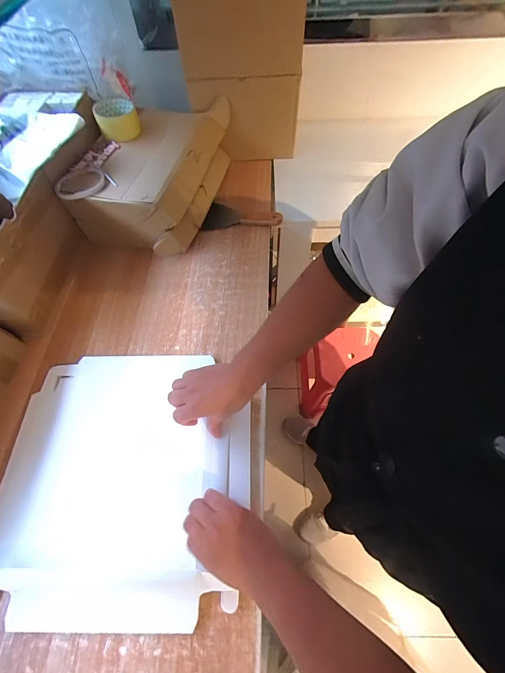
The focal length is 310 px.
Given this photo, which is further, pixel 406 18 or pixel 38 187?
pixel 406 18

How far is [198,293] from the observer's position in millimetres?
602

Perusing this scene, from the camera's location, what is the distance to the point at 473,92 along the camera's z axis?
87.2 centimetres

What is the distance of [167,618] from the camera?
0.362 meters

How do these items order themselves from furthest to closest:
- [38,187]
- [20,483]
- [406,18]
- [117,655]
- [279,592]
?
[406,18], [38,187], [20,483], [117,655], [279,592]

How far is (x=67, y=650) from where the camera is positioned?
0.362m

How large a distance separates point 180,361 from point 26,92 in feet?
2.086

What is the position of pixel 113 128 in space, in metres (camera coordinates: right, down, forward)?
(-0.284, -0.425, 0.624)

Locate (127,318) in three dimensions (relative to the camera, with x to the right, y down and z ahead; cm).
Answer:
(-23.5, -3.4, 57.2)

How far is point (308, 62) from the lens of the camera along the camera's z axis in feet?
2.472

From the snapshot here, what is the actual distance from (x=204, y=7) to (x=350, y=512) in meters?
0.878

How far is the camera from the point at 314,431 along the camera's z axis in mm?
1172

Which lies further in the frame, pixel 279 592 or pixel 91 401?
pixel 91 401

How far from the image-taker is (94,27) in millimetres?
552

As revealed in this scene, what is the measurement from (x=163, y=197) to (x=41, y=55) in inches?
13.32

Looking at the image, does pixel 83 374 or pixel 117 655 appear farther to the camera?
pixel 83 374

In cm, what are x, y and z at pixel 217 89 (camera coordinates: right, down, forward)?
(-7.6, -54.1, 66.7)

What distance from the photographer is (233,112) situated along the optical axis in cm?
69.8

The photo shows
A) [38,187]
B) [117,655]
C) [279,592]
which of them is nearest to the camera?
[279,592]

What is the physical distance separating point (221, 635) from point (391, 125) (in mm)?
1220

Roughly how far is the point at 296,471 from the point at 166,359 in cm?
88.6

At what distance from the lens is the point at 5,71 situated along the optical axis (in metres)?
0.569

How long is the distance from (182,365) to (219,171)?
547 mm
